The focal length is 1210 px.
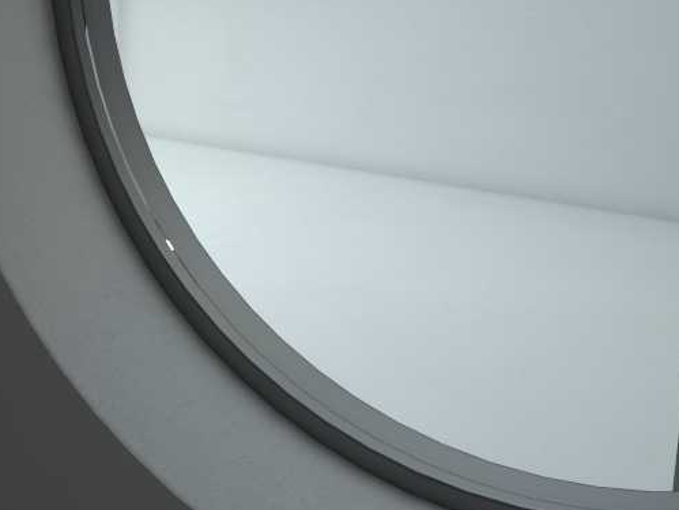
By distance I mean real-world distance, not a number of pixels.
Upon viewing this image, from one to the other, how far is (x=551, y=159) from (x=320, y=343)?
5230 millimetres

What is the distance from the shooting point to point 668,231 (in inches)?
819

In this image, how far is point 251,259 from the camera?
20633mm

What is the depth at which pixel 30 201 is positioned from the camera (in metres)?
1.63

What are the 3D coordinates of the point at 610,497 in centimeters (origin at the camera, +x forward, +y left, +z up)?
(1822, -385, -343)

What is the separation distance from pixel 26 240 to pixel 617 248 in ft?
64.9

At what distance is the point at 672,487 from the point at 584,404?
1864 millimetres

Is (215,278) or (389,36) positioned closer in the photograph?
(215,278)

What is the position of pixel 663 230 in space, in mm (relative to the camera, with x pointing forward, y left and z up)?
(20839, -5396, 444)

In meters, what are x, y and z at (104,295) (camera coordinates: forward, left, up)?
(1.66, 0.33, -0.06)

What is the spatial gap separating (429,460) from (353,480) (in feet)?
56.7

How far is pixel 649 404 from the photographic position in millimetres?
19383

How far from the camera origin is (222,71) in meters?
21.7

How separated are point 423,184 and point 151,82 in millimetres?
5264

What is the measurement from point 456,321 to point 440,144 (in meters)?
3.34

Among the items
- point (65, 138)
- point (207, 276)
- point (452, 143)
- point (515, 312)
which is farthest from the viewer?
point (452, 143)

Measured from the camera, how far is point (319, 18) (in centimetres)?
2156

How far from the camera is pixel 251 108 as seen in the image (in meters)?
21.8

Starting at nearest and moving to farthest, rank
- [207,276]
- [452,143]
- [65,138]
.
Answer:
[65,138] → [207,276] → [452,143]

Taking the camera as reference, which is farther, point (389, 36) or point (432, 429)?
point (389, 36)

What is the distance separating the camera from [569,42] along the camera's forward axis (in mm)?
21079

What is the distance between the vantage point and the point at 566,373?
1977 centimetres

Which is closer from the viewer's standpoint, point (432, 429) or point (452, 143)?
point (432, 429)
